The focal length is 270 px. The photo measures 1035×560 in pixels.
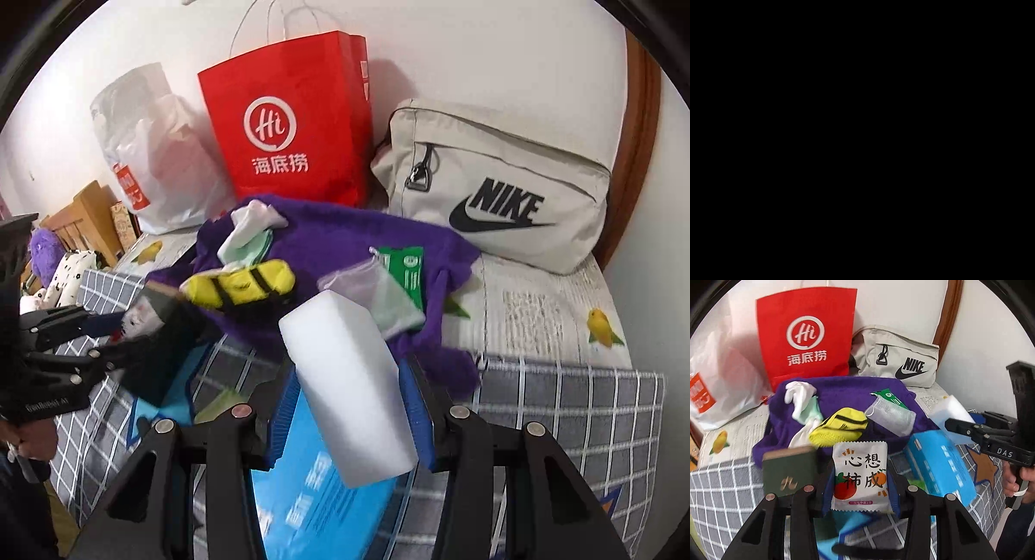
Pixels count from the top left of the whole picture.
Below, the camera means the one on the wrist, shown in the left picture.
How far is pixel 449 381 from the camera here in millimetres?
202

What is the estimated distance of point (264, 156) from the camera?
0.342m

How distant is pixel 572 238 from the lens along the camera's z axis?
249mm

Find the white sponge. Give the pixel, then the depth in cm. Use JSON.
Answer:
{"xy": [345, 388], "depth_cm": 9.3}

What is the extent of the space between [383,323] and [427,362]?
2.18 inches

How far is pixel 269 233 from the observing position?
34.8 centimetres

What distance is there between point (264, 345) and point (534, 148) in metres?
0.378

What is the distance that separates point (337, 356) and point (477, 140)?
0.300 metres

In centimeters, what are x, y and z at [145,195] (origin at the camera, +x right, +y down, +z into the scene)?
(-35.0, -16.7, 33.0)

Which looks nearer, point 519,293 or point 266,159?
point 519,293

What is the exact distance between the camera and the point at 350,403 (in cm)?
9.1

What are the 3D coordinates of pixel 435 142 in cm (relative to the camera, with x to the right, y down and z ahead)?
(10.3, -18.3, 27.4)

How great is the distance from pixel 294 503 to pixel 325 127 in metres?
0.377

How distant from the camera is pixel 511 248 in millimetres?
288

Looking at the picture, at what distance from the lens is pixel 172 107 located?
278mm

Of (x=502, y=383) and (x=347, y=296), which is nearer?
(x=502, y=383)

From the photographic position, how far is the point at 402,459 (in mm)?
86

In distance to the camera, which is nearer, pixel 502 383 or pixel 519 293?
pixel 502 383
